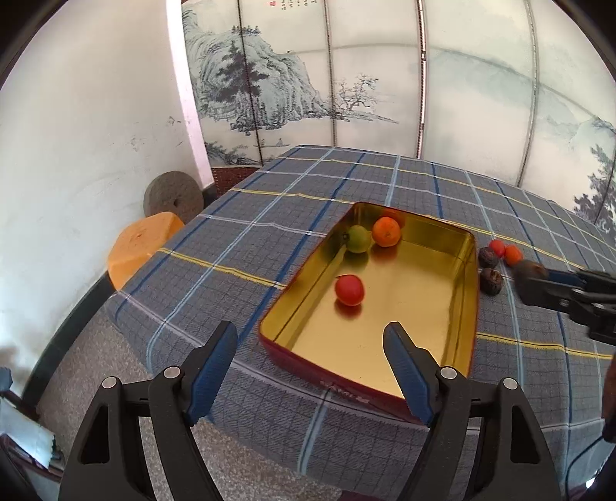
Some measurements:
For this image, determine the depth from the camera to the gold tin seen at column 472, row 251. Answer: 24.1 cm
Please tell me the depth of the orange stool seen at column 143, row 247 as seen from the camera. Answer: 65.7 cm
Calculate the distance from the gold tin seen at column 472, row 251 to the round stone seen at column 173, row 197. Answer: 164.5 cm
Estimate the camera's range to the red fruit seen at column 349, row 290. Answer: 23.6 cm
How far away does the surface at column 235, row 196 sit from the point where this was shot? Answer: 47.6 cm
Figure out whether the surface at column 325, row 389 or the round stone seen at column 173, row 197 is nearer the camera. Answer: the surface at column 325, row 389
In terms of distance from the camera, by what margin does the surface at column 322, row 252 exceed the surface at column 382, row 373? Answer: 7.8 cm
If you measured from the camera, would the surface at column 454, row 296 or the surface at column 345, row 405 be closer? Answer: the surface at column 345, row 405
